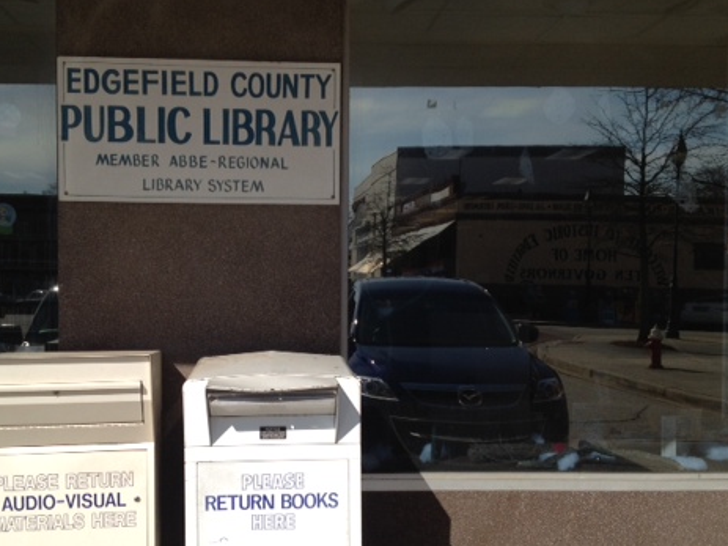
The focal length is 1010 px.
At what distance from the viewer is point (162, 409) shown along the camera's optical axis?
4945 millimetres

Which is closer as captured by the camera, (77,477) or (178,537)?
(77,477)

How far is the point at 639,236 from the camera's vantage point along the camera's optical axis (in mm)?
6344

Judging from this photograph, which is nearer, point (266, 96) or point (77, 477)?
point (77, 477)

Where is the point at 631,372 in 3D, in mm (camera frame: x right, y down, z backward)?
(1631, 607, -6253)

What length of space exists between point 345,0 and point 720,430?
11.2 ft

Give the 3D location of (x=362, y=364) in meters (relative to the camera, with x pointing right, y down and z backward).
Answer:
(-0.01, 0.51, -5.67)

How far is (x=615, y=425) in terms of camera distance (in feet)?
19.9

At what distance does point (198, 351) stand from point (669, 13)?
133 inches

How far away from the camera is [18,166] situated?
5754mm

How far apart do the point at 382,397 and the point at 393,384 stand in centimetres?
10

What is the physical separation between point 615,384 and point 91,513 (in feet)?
11.0

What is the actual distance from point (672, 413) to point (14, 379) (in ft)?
13.1

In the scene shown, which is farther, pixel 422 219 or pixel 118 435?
pixel 422 219

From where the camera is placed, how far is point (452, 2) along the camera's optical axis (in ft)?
19.1

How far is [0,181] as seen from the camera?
19.1ft

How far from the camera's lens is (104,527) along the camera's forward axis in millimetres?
4165

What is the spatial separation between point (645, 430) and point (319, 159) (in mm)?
2603

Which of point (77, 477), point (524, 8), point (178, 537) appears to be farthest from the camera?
point (524, 8)

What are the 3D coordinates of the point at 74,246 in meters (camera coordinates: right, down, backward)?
(-1.48, -0.14, -5.14)

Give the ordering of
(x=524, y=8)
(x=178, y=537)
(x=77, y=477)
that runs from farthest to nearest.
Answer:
(x=524, y=8), (x=178, y=537), (x=77, y=477)

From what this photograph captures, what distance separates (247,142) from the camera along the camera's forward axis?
203 inches

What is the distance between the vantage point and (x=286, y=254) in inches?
207
